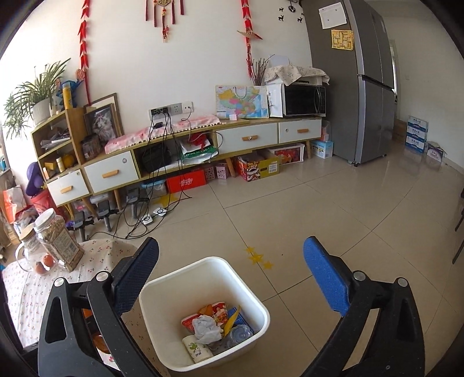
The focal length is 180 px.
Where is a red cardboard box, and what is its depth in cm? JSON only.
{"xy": [195, 178], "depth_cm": 124.9}
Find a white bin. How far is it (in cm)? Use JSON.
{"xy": [174, 296], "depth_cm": 37.2}
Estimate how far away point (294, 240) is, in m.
0.74
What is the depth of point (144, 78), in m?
1.01
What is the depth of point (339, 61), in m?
1.04
